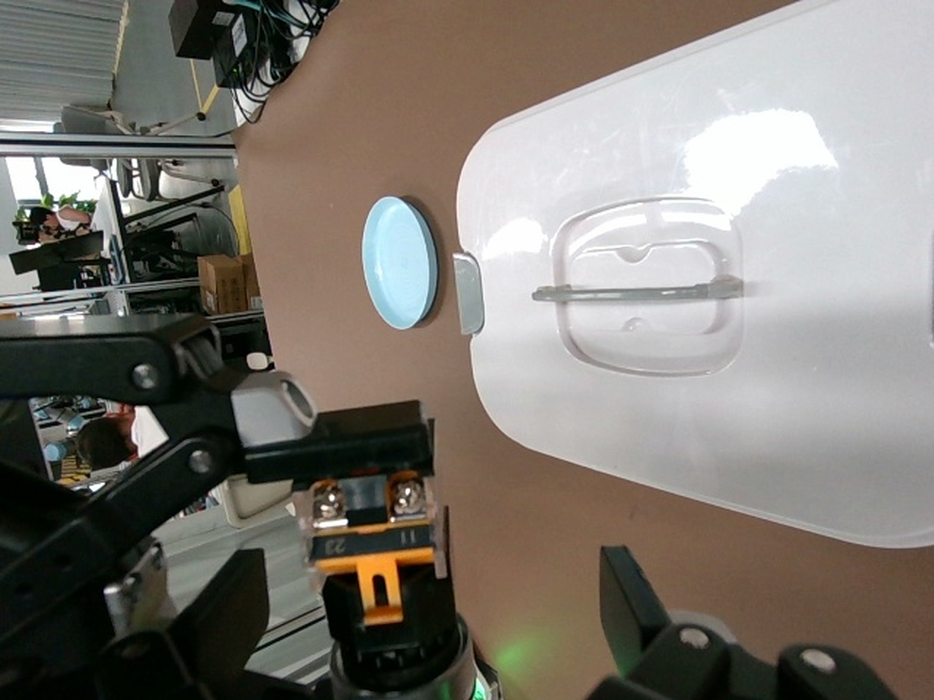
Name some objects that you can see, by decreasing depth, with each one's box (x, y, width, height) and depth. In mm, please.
black power adapter: [213, 9, 56, 80], 1116 mm
light blue plate: [362, 197, 76, 133], 797 mm
white plastic bin lid: [458, 0, 476, 547], 289 mm

